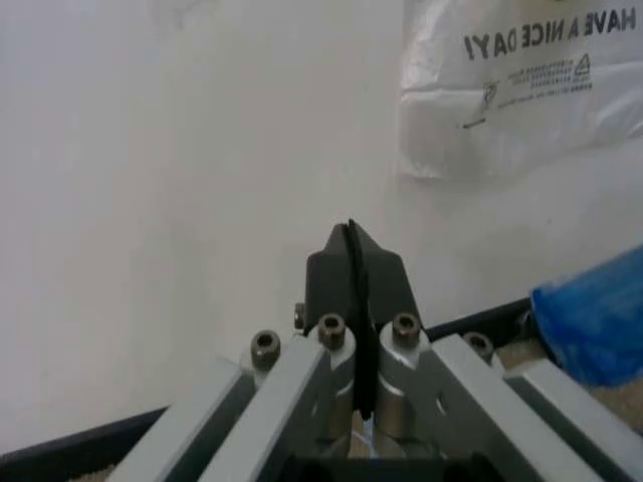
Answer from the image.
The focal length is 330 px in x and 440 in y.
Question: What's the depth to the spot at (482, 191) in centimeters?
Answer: ~37.7 cm

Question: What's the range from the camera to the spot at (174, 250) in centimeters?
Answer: ~33.7 cm

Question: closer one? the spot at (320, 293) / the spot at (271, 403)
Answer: the spot at (271, 403)

